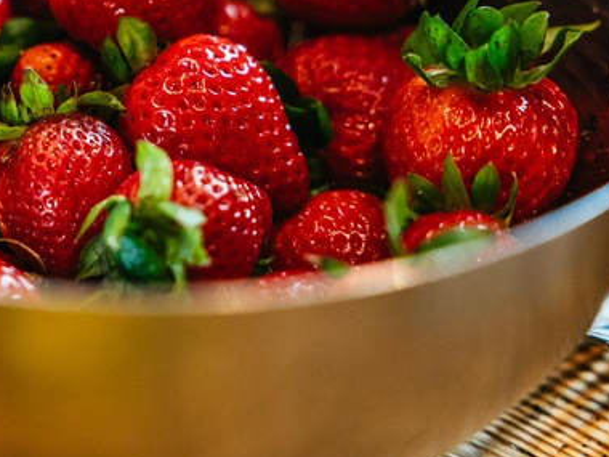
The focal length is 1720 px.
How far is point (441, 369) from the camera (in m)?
0.30
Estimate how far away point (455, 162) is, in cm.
35.7
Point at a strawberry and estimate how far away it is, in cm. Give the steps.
Pixel: (486, 101)
Edge pixels: (428, 13), (542, 210)
Size in the image = sqrt((542 - 428)^2 + (210 - 13)^2) = 228 px
Actual size ≈ 4.8 cm
Distance from the camera = focal length * actual size / size in the image = 1720 * 4.8 / 228 = 36.2 cm
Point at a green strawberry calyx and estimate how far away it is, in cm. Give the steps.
Pixel: (489, 45)
Edge pixels: (401, 53), (596, 26)
Size in the image = sqrt((596 - 401)^2 + (53 - 26)^2) = 197 px
Actual size ≈ 4.2 cm
Distance from the camera = focal length * actual size / size in the image = 1720 * 4.2 / 197 = 36.7 cm
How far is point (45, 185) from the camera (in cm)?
34.8
